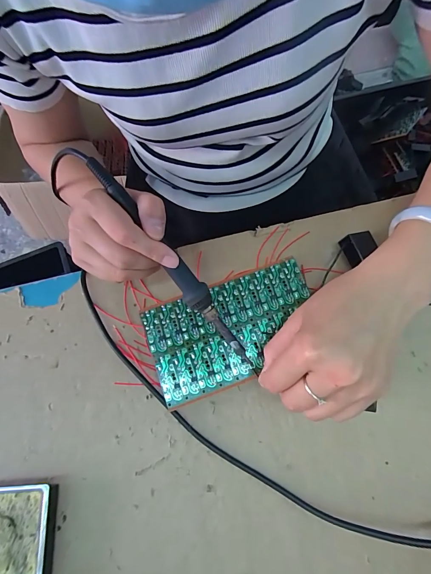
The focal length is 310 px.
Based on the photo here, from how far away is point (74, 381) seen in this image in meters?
0.287

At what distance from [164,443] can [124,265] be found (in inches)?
6.29

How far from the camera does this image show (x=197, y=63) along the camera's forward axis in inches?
8.87

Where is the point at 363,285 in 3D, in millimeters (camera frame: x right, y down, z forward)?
(100, -1, 207)

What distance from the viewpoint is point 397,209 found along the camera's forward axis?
0.333 meters

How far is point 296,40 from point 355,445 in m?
0.323

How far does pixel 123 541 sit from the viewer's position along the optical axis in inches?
9.80

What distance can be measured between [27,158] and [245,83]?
11.65 inches

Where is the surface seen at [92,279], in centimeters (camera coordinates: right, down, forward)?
(-12.6, -0.8, 31.4)

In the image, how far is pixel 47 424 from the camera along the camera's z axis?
27.6 cm

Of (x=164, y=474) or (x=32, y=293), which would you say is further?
(x=32, y=293)

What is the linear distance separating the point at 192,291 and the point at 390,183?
2.582 feet

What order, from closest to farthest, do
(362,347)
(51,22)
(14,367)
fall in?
1. (362,347)
2. (51,22)
3. (14,367)

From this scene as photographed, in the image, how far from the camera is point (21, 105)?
0.311 meters

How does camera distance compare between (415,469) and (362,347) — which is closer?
(362,347)

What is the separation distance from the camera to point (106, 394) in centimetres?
28.3

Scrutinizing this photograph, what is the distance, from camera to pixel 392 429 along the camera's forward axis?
0.267 m

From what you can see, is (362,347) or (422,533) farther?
(422,533)

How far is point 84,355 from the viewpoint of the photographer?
0.294 meters

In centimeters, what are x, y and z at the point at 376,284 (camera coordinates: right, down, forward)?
(10.9, -0.2, 20.8)

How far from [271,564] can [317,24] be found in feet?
1.319

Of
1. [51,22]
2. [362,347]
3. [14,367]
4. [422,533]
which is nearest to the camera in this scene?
[362,347]

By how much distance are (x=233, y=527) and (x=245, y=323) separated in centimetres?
16.6
